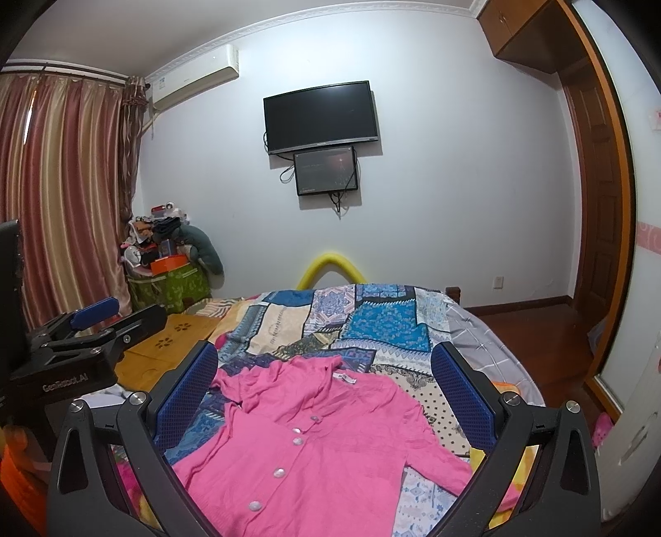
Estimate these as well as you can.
Weighing the surface at (273, 388) against the surface at (420, 160) for camera distance, the nearer is the surface at (273, 388).
In camera coordinates, the surface at (425, 260) has a depth of 1.65 meters.
Judging by eye, the surface at (159, 293) is 1.54 meters from the camera.
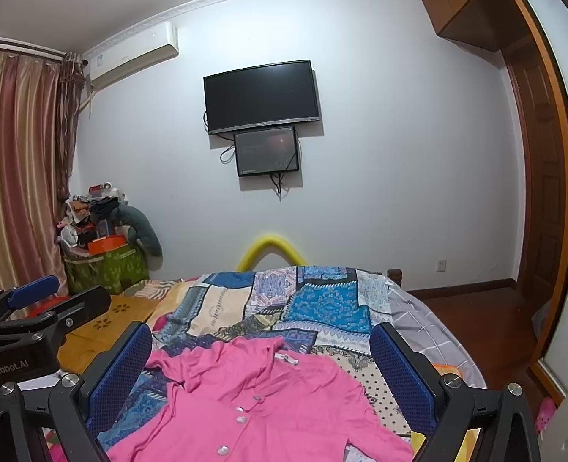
Weighing the surface at (123, 219) against the surface at (437, 361) for camera distance, the nearer is the surface at (437, 361).
In camera coordinates, the surface at (140, 204) has a depth of 1.80 meters.
Judging by eye, the surface at (55, 198) is 1.49 meters from the camera.
